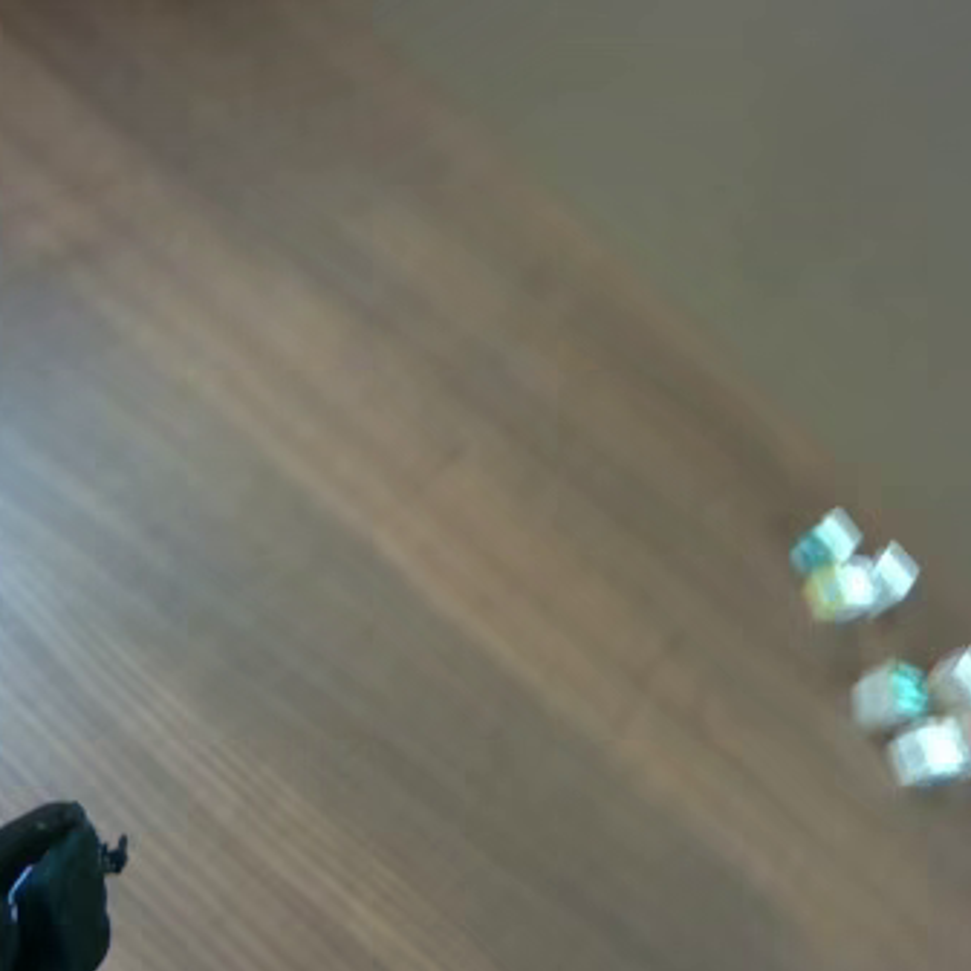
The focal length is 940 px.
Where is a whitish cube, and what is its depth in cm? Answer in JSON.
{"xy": [830, 544], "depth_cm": 64.5}
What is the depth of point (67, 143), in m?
0.499
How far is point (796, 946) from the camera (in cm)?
48.4
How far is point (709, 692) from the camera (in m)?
0.547
